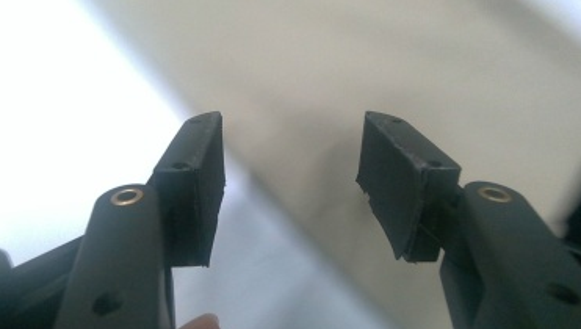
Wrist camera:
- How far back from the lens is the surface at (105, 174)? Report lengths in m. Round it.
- Estimated at 0.13 meters.
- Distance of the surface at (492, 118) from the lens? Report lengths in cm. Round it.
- Around 14 centimeters.
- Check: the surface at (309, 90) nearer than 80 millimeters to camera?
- No.
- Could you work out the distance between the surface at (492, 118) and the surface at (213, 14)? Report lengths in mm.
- About 130 millimeters, straight-line.
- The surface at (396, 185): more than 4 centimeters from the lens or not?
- Yes.
